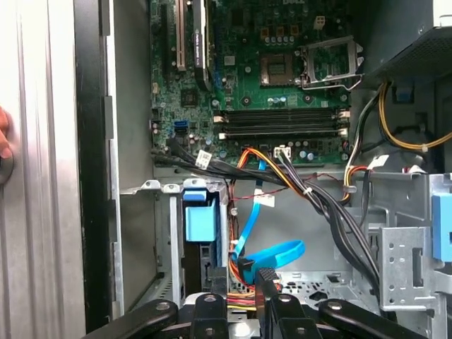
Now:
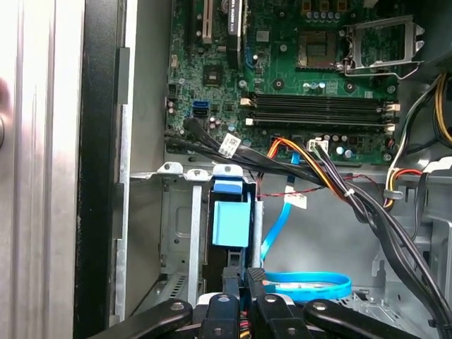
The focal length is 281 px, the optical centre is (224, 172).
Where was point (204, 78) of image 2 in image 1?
[182, 100]
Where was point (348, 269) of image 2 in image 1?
[318, 255]
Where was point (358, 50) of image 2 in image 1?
[311, 67]
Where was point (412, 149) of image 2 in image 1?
[367, 147]
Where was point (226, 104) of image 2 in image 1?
[202, 122]
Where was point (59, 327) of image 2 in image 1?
[74, 326]
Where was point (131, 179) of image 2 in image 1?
[121, 195]
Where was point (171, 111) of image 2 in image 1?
[155, 131]
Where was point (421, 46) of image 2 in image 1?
[361, 61]
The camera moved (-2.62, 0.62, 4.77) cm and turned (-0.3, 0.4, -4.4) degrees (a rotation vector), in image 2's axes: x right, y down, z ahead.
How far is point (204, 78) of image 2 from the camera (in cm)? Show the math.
In image 1: (182, 100)
Lens distortion: small
Without the rotation = (182, 100) rotated by (0.3, -0.4, 4.4) degrees = (186, 95)
Shift in x = 186 - 204 = -18 px
Pixels from centre = 186 - 224 = -38 px
Depth = (focal length * move right - pixels from centre * move ahead) / shift = (281 * (-2.62) - (-38) * 4.77) / (-18) = (-736.22 - (-181.26)) / (-18) = -554.96 / (-18) = 30.8 cm
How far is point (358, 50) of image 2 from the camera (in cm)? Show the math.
In image 1: (311, 67)
Lens distortion: small
Without the rotation = (311, 67) rotated by (0.3, -0.4, 4.4) degrees = (317, 72)
Shift in x = 317 - 358 = -41 px
Pixels from centre = 317 - 224 = 93 px
Depth = (focal length * move right - pixels from centre * move ahead) / shift = (281 * (-2.62) - 93 * 4.77) / (-41) = (-736.22 - 443.61) / (-41) = -1179.83 / (-41) = 28.8 cm
